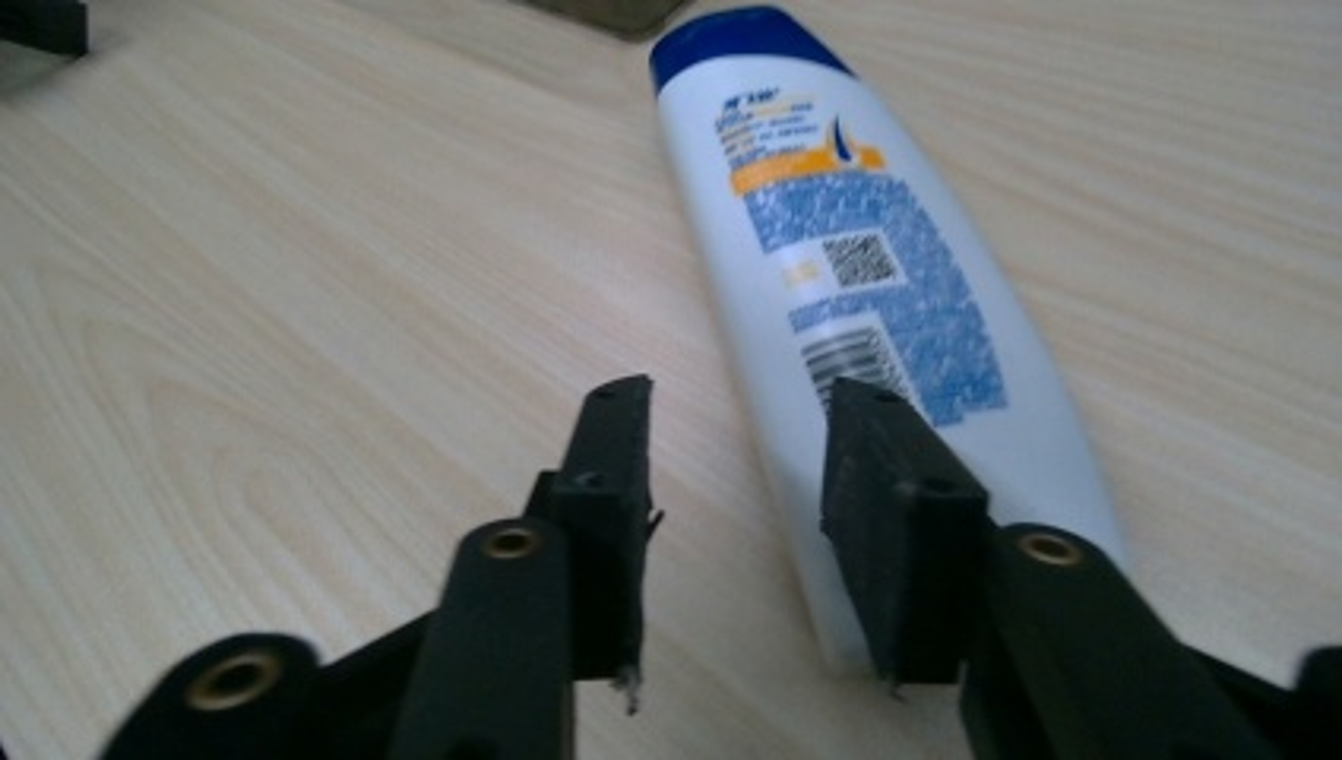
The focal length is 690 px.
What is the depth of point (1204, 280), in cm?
16.2
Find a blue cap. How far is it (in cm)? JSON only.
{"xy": [710, 33], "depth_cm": 18.4}
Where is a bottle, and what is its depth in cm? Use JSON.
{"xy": [859, 283], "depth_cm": 13.5}
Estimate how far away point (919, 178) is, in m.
0.153
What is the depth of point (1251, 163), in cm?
17.7
